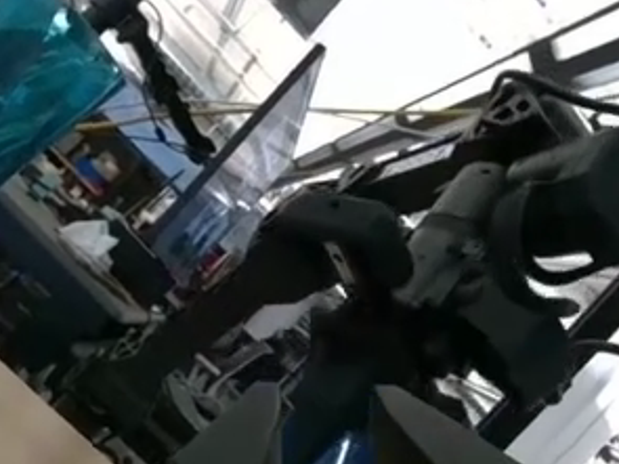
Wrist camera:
Find the real distance, not the image one, between the point at <557, 360> and the point at <368, 36>. A rough figure will do.
Answer:
~369 centimetres.
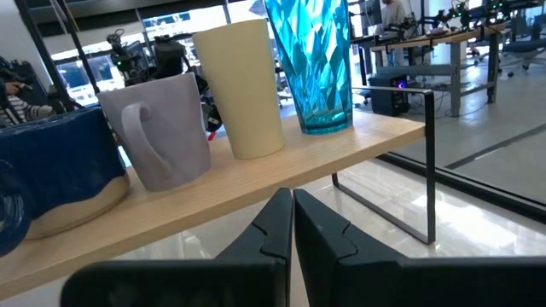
Find the real distance, not the image one, between the point at <294, 92> and the point at <452, 146>. A rough figure will do.
Answer:
~270 centimetres.
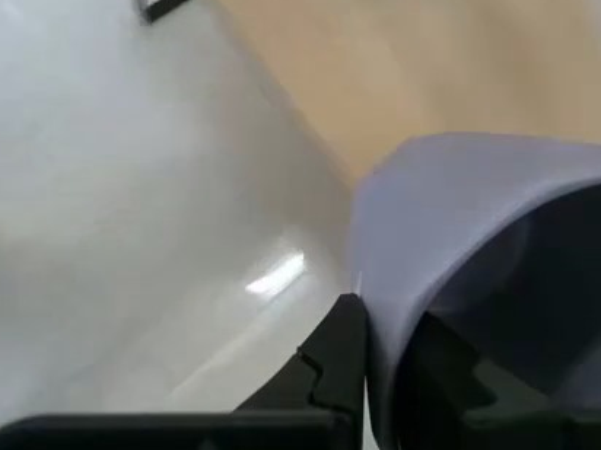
Find the real distance, not the image one, between the point at <324, 184> and the point at <401, 96>. A rough figure will do.
Answer:
~15 centimetres.
